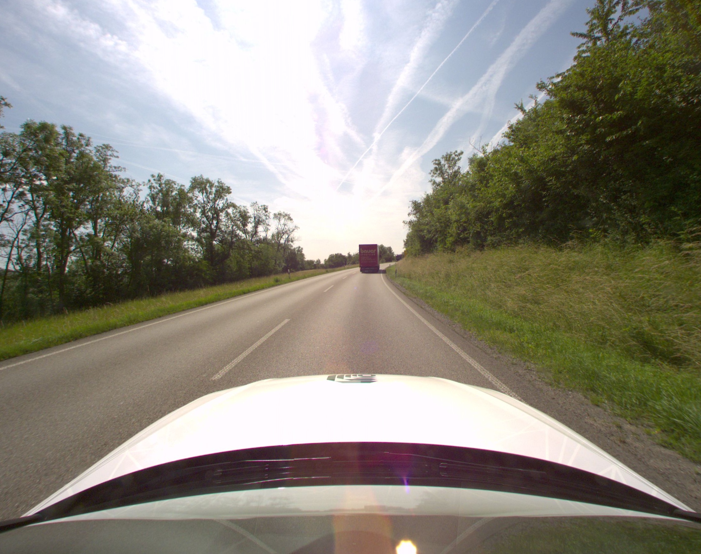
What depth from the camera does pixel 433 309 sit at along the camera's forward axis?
982 cm

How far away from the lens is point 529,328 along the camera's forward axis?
606 centimetres

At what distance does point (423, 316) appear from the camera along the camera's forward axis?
8.50m

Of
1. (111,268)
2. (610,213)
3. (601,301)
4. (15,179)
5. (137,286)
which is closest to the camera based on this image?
(601,301)

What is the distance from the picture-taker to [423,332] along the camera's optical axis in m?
6.60

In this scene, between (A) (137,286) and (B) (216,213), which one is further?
(B) (216,213)

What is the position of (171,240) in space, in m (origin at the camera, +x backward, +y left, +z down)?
(-33.48, 20.41, -4.08)

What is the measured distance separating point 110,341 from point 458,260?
16855mm

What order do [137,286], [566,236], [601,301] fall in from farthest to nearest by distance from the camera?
[137,286], [566,236], [601,301]

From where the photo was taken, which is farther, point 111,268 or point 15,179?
point 111,268

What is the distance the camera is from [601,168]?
900 cm

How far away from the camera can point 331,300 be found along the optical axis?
12.0m

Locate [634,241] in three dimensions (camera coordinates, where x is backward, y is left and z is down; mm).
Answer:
(-7478, -7066, -887)

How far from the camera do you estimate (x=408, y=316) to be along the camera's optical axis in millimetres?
8410

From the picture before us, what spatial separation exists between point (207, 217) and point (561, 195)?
2355 inches

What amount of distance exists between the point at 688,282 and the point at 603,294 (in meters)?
1.20

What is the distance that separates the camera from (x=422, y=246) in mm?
39631

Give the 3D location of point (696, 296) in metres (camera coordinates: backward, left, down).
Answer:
(-4.85, -5.51, 0.30)

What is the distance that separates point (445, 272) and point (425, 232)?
1734cm

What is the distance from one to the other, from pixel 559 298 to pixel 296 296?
33.3 ft

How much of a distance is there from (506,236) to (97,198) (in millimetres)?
37671

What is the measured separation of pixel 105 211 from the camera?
1014 inches

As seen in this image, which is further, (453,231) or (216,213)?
(216,213)
